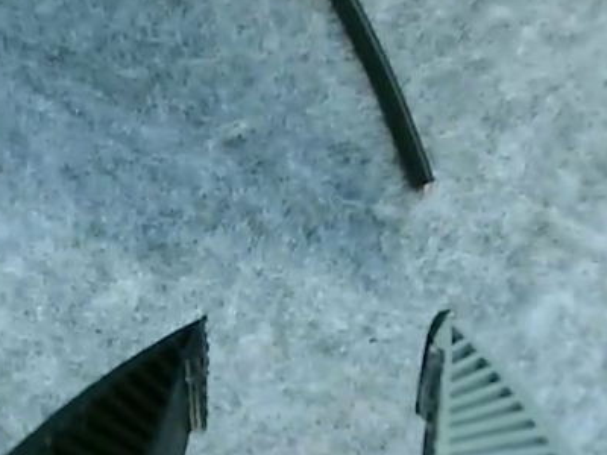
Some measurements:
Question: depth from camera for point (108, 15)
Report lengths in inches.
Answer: 5.2 in.

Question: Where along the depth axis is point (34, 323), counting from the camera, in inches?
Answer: 5.3 in.

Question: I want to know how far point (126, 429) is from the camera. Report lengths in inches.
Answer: 3.9 in.

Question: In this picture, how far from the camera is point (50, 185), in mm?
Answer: 132 mm.

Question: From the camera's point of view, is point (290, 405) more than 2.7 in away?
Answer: Yes.

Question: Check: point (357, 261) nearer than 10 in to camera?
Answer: Yes.

